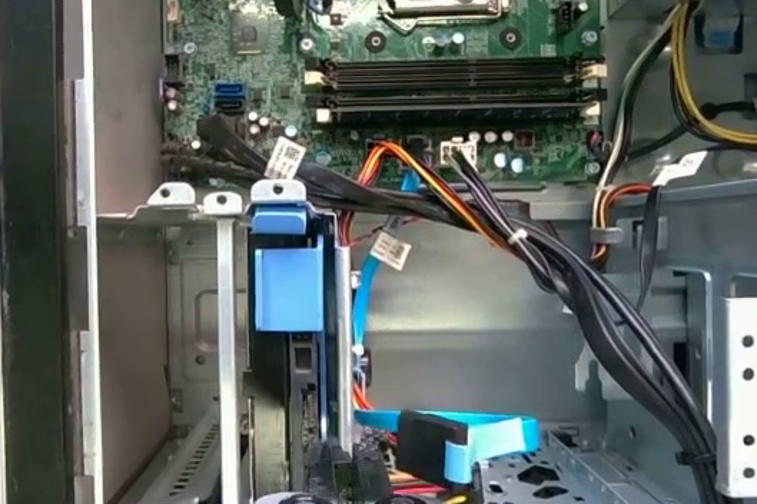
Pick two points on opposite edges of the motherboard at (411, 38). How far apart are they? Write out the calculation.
Physical size: about 24.5 cm
Endpoints: (165, 38), (601, 38)
Size in the image = 601 - 165 = 436 px
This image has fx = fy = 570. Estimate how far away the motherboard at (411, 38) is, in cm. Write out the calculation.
Depth = focal length * physical size / size in the image = 570 * 24.5 / 436 = 32.0 cm
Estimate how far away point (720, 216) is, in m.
0.220
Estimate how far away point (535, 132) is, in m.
0.315
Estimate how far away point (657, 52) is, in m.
0.303
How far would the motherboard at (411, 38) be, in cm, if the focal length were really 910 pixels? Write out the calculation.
Depth = focal length * physical size / size in the image = 910 * 24.5 / 436 = 51.1 cm
